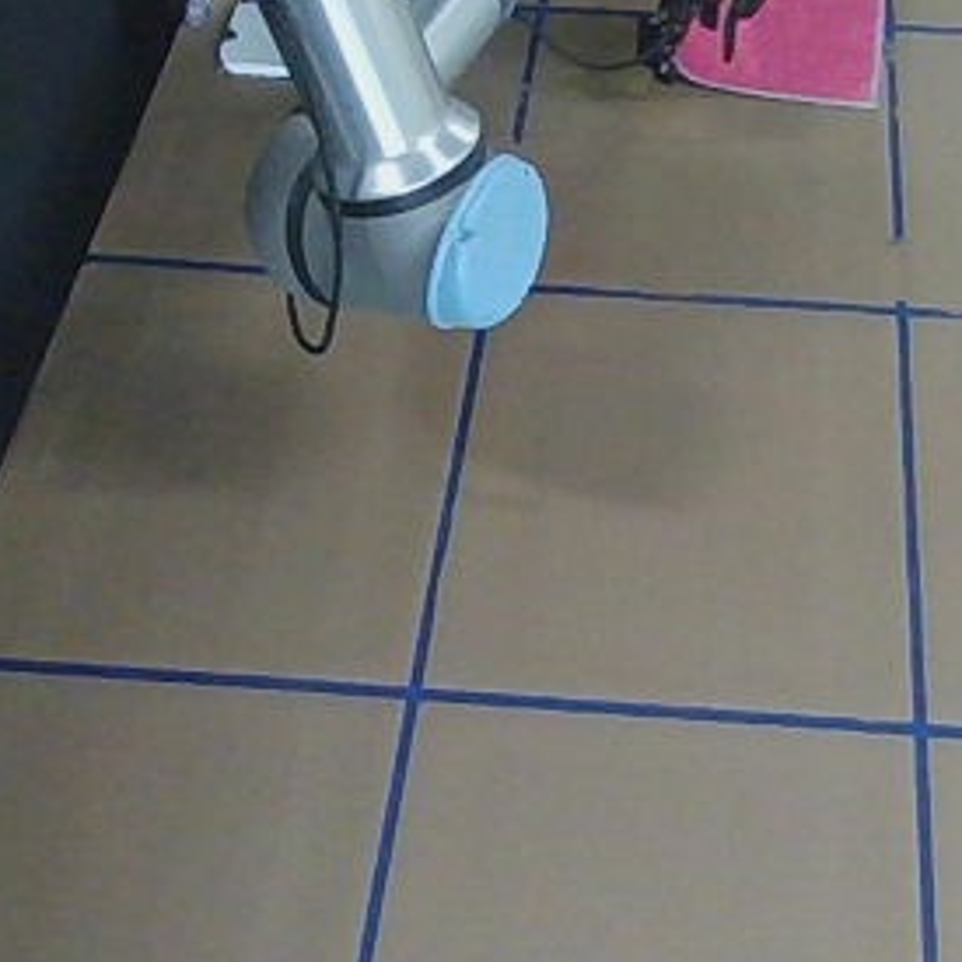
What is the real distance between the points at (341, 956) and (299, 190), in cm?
54.2
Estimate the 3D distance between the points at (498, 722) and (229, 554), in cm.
27.9
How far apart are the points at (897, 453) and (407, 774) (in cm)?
49.4
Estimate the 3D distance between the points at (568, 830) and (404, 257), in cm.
45.1
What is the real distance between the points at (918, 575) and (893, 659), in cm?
7.8
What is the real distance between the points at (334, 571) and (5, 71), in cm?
61.8
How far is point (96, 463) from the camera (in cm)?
113.3
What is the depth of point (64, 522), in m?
1.106
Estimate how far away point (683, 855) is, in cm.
95.2
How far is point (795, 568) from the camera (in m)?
1.081
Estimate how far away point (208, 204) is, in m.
1.309
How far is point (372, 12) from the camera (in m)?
0.749
